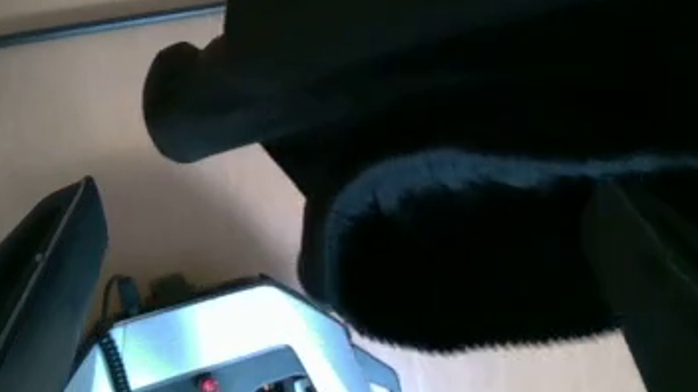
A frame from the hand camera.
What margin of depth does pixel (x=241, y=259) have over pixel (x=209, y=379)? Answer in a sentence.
The gap is 254 millimetres.
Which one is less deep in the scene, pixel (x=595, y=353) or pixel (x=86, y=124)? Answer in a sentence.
Pixel (x=86, y=124) is closest.
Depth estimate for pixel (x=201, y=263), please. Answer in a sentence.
Pixel (x=201, y=263) sits about 1118 millimetres away.
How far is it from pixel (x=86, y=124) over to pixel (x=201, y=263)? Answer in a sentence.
That's roughly 299 millimetres.
